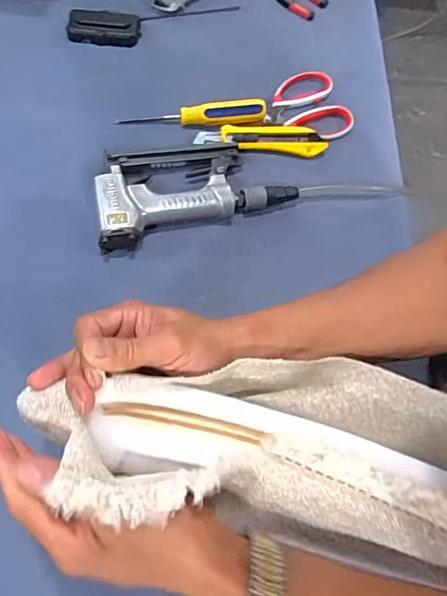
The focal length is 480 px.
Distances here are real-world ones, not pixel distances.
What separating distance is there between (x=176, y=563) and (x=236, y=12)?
2.409 feet

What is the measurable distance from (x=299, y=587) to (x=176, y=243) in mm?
384

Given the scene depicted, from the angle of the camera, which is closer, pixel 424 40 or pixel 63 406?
pixel 63 406

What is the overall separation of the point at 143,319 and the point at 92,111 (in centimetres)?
43.7

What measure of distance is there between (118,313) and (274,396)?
137mm

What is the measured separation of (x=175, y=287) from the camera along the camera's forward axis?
1.978 ft

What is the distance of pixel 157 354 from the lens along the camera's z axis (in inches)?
12.66

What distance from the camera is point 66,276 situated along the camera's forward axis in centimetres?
57.0

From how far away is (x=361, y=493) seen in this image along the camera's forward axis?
330mm

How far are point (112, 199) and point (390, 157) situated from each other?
42.2 cm

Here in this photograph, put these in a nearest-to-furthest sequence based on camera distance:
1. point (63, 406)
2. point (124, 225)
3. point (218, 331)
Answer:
point (63, 406) → point (218, 331) → point (124, 225)

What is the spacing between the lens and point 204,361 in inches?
13.16

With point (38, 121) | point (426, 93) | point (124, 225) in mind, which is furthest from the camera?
point (426, 93)

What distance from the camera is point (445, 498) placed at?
32.7 centimetres

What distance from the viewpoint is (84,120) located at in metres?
0.626

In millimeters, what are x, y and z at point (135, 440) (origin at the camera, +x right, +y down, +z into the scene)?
(-62, 93, 325)

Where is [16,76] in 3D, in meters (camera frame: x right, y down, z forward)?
(-0.299, -0.325, 0.615)

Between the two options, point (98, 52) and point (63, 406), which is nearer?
point (63, 406)

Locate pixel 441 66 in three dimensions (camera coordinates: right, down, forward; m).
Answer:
(0.702, -0.790, 1.713)

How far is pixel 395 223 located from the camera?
655 mm

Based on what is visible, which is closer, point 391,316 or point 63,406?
point 63,406

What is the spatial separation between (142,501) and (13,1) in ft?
2.450

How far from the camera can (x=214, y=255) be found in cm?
61.7
